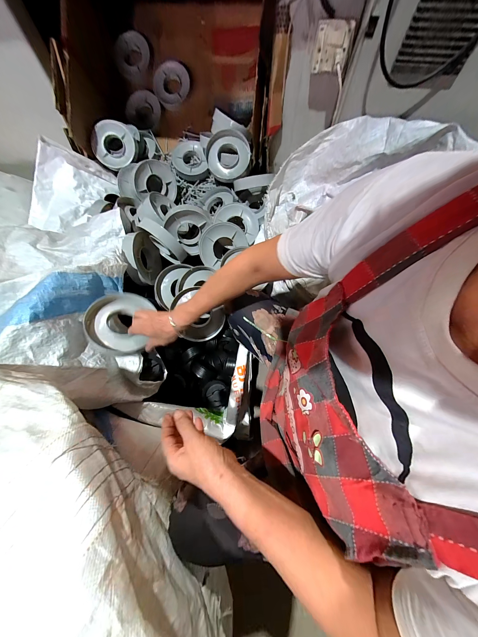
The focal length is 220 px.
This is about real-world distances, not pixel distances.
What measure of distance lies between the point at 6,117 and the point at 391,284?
1.742m

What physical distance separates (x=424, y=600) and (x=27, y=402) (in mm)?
455

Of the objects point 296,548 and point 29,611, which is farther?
point 296,548

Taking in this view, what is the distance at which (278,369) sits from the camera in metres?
0.487

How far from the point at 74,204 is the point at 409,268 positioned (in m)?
1.177

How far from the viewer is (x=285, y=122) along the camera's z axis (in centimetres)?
77.6

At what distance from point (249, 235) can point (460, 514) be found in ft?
2.520

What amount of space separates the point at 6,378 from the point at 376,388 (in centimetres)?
48.0

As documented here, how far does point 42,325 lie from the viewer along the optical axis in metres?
0.444

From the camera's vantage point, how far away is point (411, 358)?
165 mm

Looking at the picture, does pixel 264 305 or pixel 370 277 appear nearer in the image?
pixel 370 277

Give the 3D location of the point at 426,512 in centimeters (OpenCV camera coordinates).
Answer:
(12.5, 13.0, 14.6)

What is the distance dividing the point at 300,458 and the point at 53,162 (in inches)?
50.44

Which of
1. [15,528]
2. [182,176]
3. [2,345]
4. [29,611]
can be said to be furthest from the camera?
[182,176]

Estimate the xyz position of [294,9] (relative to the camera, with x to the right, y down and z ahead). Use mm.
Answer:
(133, -744, 526)

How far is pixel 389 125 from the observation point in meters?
0.535

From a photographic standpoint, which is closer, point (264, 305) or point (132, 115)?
point (264, 305)

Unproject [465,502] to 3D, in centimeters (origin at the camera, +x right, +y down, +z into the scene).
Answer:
(13.5, 11.0, 13.0)

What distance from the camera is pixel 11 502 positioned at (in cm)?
20.2

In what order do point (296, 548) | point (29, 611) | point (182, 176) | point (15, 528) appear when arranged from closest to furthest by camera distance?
point (29, 611) → point (15, 528) → point (296, 548) → point (182, 176)

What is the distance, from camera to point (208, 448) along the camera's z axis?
0.897 ft

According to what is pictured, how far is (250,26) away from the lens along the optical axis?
880 mm

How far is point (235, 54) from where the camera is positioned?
36.23 inches
